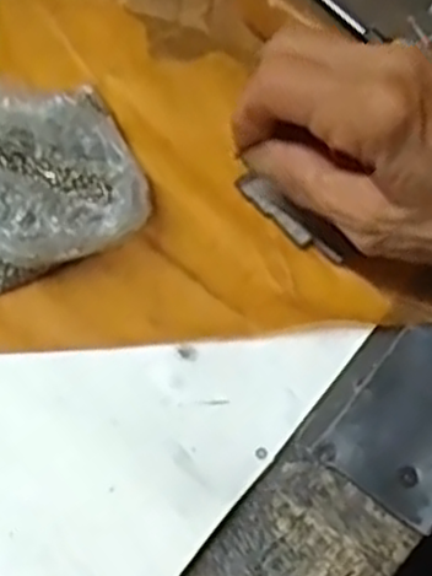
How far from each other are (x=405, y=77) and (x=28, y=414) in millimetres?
175

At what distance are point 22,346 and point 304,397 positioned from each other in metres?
0.111

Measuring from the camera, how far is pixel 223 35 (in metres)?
0.409

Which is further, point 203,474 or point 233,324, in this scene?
point 233,324

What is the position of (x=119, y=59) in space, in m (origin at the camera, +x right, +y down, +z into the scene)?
(-0.043, -0.098, 0.401)

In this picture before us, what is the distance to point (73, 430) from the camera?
0.322 meters

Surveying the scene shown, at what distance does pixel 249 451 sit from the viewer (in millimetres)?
322

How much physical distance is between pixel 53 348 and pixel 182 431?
6.2 centimetres

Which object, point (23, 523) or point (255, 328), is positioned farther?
point (255, 328)

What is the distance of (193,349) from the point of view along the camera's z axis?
342 millimetres

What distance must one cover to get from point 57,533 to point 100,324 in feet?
0.276

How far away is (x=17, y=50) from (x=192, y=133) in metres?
0.088

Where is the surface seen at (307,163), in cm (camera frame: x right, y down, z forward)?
(3.1, -4.2, 31.5)

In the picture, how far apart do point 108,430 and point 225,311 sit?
0.067 m

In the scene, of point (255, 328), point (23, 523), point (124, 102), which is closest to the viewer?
point (23, 523)

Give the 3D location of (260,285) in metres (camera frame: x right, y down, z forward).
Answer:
(0.018, 0.000, 0.355)

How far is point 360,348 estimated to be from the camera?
34.0 cm

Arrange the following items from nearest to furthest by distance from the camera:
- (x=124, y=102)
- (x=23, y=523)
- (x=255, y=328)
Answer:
(x=23, y=523) < (x=255, y=328) < (x=124, y=102)

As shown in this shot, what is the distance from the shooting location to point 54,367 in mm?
336

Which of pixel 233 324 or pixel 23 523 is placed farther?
pixel 233 324

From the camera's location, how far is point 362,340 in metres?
0.341

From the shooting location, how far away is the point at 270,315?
0.349 metres

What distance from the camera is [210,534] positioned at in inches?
12.09
